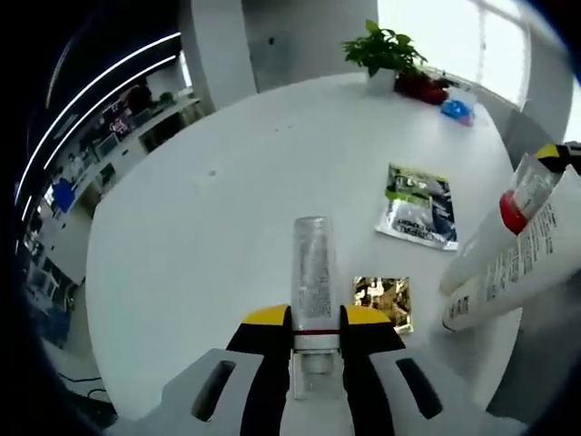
Say the depth of the spot at pixel 315,250. Measure in cm. Digits only.

12.1

Which object lies further away from the lens, the spot at pixel 327,181 or the spot at pixel 303,370?

spot at pixel 327,181

Quick one: the spot at pixel 259,64 or the spot at pixel 253,137, which is farther out from the camera?

spot at pixel 259,64

dist the spot at pixel 183,123 to the spot at pixel 303,370 in cm? Digits only.

311.4

Work out how far the spot at pixel 175,261 is from the camera's viewpoint. Measure in cm. Digits only.

23.1

What's the depth to the spot at pixel 183,123 in cm? Digits only.

207.7

